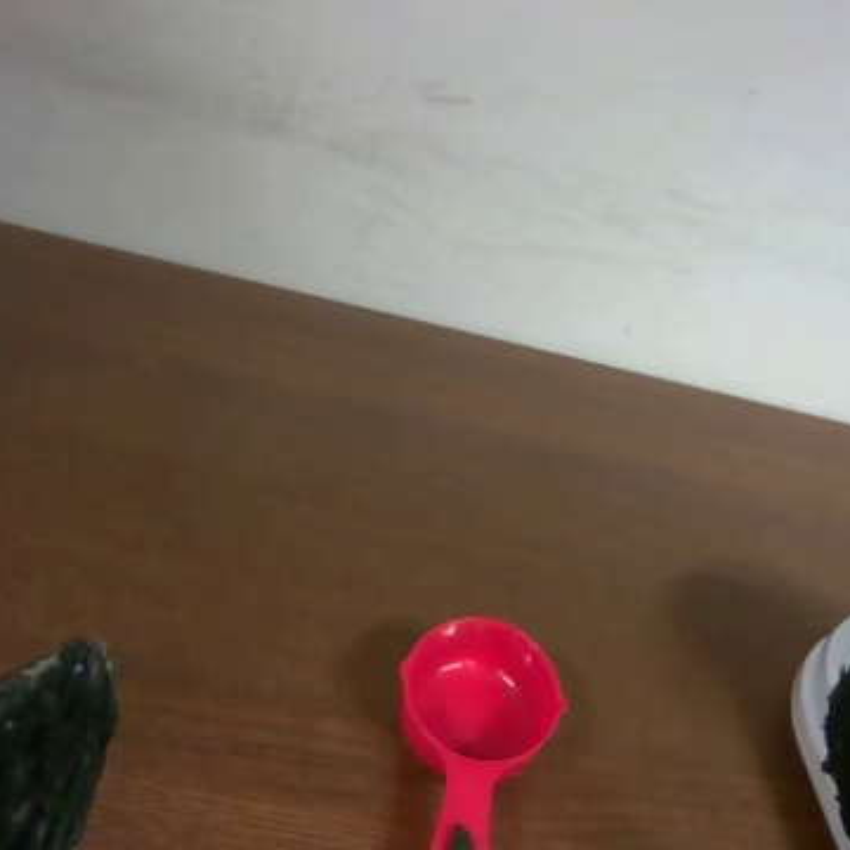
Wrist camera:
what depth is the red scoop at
0.296 m.
